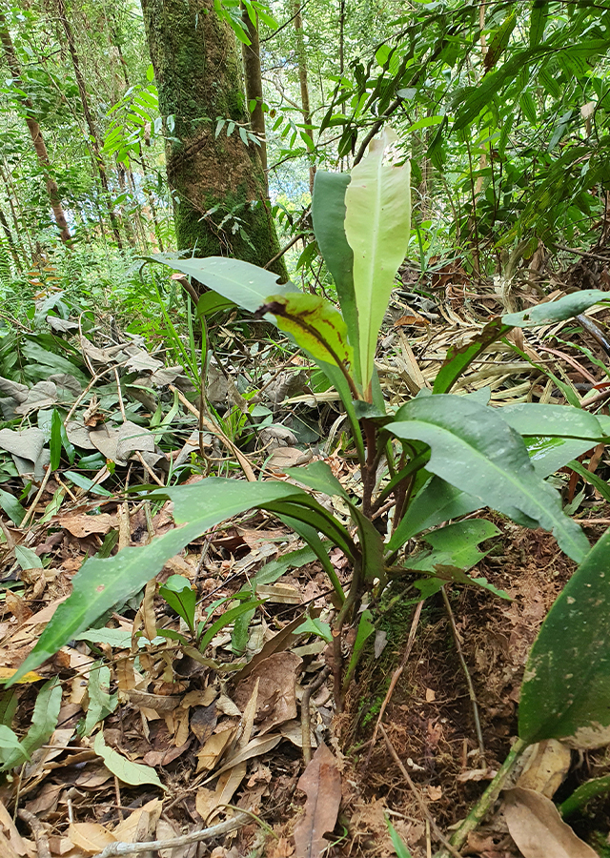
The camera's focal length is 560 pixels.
<question>distance camera the thin dry stick at pixel (467, 683)
In cm, please.</question>
<answer>About 50.5 cm.</answer>
<question>Which of the dry brown leaf at pixel (273, 689) or the spot at pixel (512, 646) is the shorter distance from the camera?</question>
<answer>The spot at pixel (512, 646) is closer to the camera.</answer>
<question>am i right that the pale yellow-green young leaf at pixel (376, 240) is further from camera than the broad green leaf at pixel (152, 557)
Answer yes or no.</question>
<answer>Yes</answer>
<question>Between the spot at pixel (391, 238) and the decaying leaf at pixel (546, 767), which is further from where the shot was taken?</question>
<answer>My answer is the spot at pixel (391, 238).</answer>
<question>From where this photo was taken, how far away is the spot at pixel (575, 649) in cm?</question>
<answer>The spot at pixel (575, 649) sits about 40.2 cm away.</answer>
<question>Estimate how far from the lens the spot at pixel (401, 621) is. In cm, please.</question>
<answer>About 58.4 cm.</answer>
<question>How long would a straight line from the pale yellow-green young leaf at pixel (376, 240) to the broad green leaf at pixel (152, 557) be in cm?</question>
<answer>My estimate is 36.0 cm.</answer>
